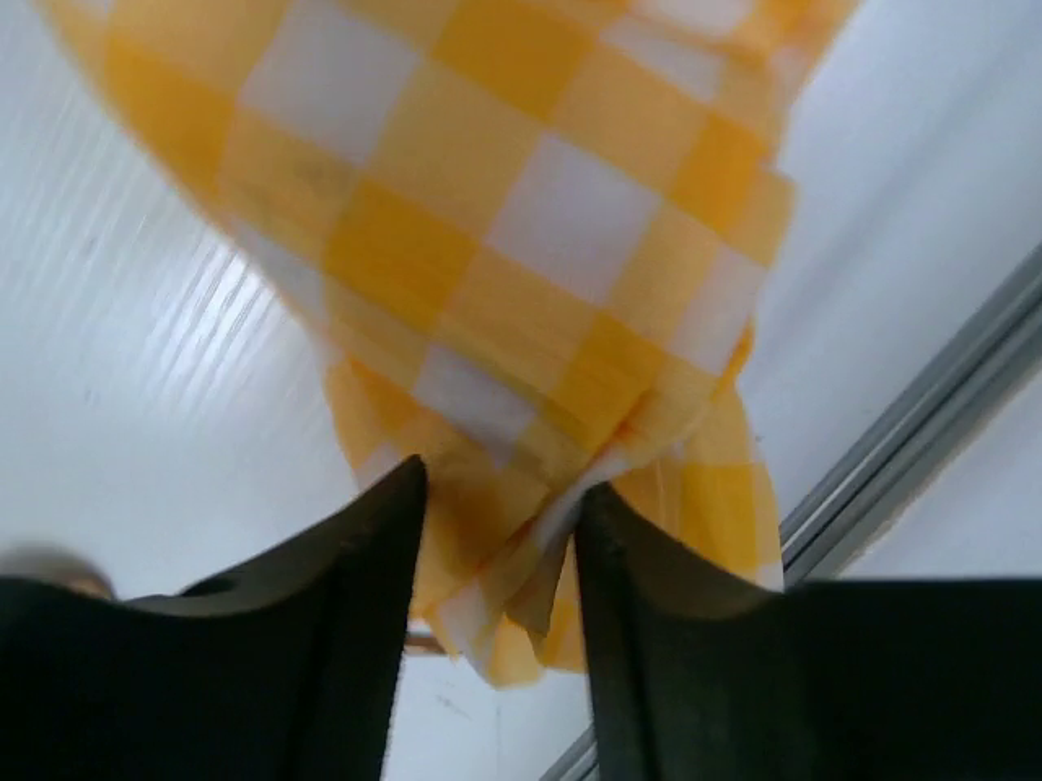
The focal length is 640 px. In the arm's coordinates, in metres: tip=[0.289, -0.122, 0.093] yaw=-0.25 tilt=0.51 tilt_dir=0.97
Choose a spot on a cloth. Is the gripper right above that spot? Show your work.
Cloth: at (518, 204)
Where the gripper would land: (495, 467)
Gap right in the picture ≈ 0.007 m
Gap up in the picture ≈ 0.058 m
Picture right, in the arm's axes = (cos(yaw), sin(yaw)) = (cos(-0.25), sin(-0.25)) = (0.969, -0.247)
Picture up, in the arm's axes = (-sin(yaw), cos(yaw)) = (0.247, 0.969)
Move = gap right · picture right + gap up · picture up = 0.007 · (0.969, -0.247) + 0.058 · (0.247, 0.969) = (0.021, 0.054) m
New position = tip + move = (0.289, -0.122) + (0.021, 0.054) = (0.310, -0.068) m
Distance to move = √(0.021² + 0.054²) = 0.058 m
Lined up (within 0.02 m)? 0.058 ≥ 0.02, so no
